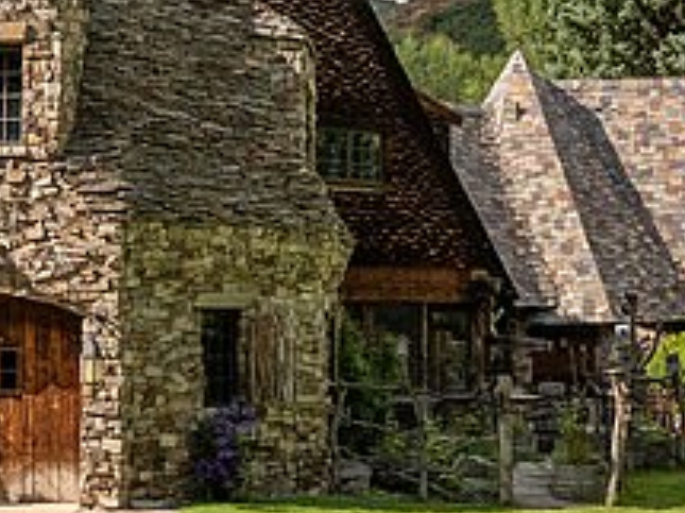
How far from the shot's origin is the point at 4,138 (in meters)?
16.6

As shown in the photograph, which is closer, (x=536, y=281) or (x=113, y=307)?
(x=113, y=307)

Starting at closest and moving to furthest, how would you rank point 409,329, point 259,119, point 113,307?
point 113,307
point 259,119
point 409,329

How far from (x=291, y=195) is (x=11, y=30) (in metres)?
4.55

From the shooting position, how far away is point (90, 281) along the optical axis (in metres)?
15.7

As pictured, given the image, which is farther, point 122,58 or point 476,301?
point 476,301

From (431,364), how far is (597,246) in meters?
6.32

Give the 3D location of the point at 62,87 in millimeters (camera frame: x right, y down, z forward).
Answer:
(-3679, -2211, 16332)

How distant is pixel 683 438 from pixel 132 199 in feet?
34.1

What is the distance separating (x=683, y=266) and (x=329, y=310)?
13710mm

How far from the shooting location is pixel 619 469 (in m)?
16.7

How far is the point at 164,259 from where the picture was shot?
16.2 m

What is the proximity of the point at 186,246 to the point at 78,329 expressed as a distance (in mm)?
1756

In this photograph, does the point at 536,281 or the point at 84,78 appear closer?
the point at 84,78

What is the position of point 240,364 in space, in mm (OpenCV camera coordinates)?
(-1394, 1457, 17189)

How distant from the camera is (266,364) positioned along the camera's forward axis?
679 inches

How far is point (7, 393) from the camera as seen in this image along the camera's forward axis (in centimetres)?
1620

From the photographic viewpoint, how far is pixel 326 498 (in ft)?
55.1

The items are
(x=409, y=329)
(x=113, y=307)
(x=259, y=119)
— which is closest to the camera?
(x=113, y=307)

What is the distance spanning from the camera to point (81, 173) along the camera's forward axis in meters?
16.1

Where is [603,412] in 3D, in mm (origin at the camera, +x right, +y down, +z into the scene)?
(3836, 2299, 19386)

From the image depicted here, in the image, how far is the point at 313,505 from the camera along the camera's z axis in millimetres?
16146

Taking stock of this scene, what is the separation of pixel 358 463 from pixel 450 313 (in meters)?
6.34
